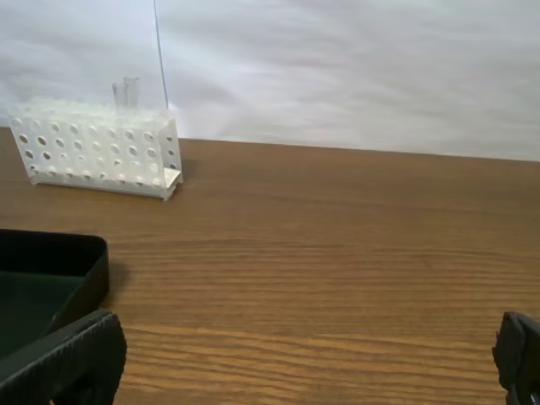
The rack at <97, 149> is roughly 9.9 centimeters across.
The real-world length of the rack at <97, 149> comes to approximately 18.6 centimeters.
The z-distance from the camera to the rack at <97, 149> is 44.1 centimeters.
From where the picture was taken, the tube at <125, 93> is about 44.6 centimeters away.
